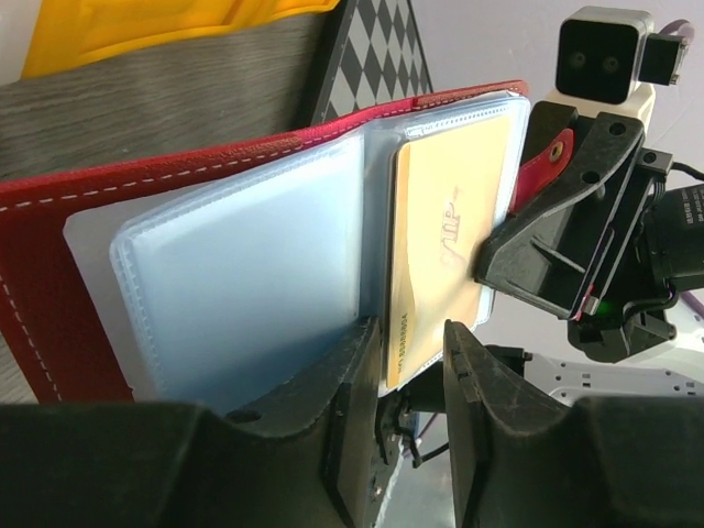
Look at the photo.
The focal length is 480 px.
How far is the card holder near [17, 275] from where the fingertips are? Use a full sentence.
The card holder near [17, 275] is located 9.7 centimeters from the end effector's fingertips.
